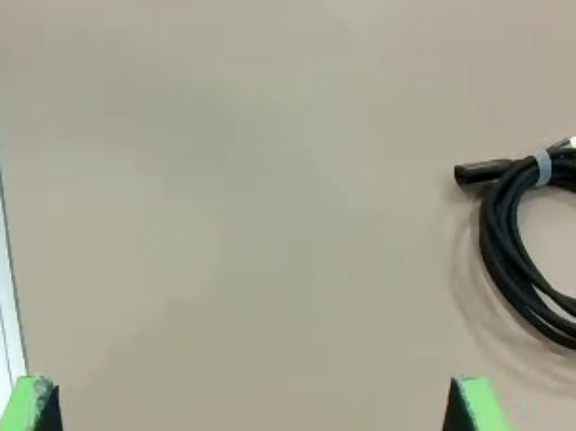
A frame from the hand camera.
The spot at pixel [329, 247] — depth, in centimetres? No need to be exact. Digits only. 38
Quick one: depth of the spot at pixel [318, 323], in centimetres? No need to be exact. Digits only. 35
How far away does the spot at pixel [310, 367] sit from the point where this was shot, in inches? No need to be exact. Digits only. 13
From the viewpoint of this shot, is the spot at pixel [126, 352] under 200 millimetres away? no
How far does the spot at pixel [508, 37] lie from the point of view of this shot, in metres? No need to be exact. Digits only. 0.54
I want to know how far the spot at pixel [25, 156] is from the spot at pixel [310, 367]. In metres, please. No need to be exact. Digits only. 0.20
